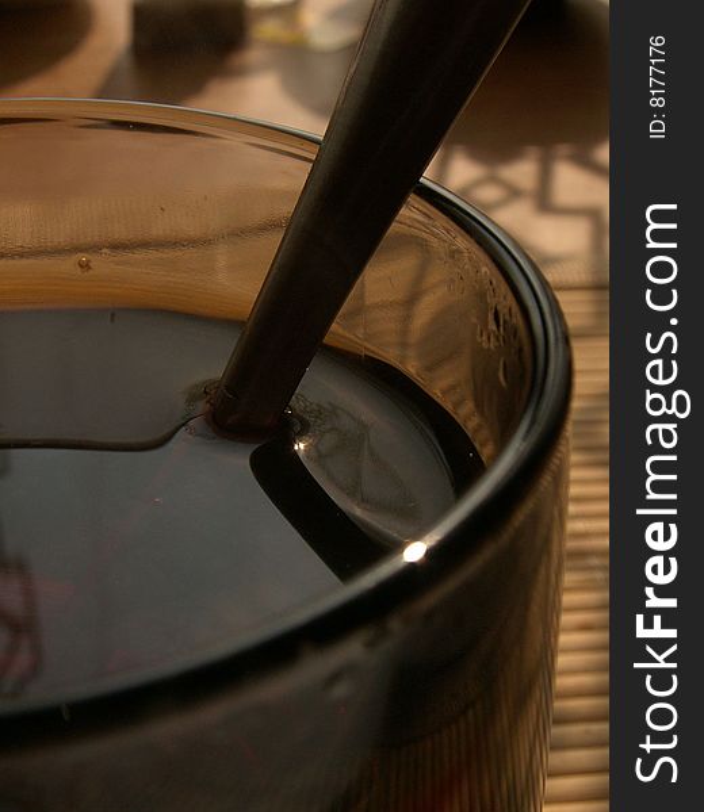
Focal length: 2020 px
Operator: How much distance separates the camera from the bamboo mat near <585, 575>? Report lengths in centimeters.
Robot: 25.4 centimeters
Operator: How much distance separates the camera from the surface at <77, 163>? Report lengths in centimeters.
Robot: 22.5 centimeters
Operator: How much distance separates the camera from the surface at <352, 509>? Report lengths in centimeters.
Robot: 19.9 centimeters
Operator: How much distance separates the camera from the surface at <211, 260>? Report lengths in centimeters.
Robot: 22.4 centimeters
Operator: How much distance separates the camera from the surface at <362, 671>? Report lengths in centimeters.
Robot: 16.7 centimeters
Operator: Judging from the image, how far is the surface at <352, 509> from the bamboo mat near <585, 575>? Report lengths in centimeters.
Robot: 6.3 centimeters
